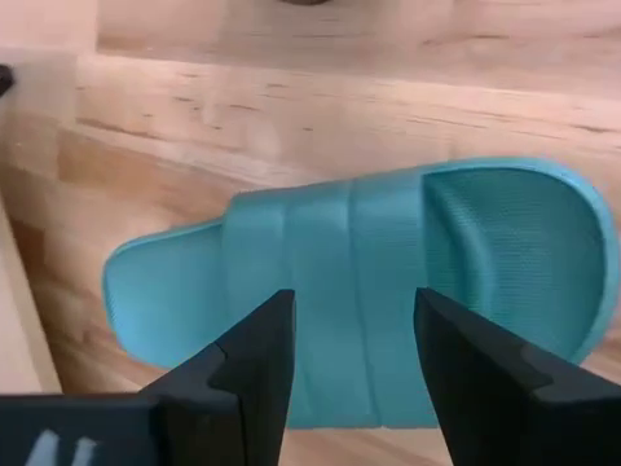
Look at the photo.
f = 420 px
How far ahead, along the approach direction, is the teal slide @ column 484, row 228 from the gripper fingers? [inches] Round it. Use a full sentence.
Along the tool axis, the teal slide @ column 484, row 228 sits beyond the tool tip by 2 inches.
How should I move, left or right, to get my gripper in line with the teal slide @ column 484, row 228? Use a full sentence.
Relative to the gripper, the teal slide @ column 484, row 228 is on the right.
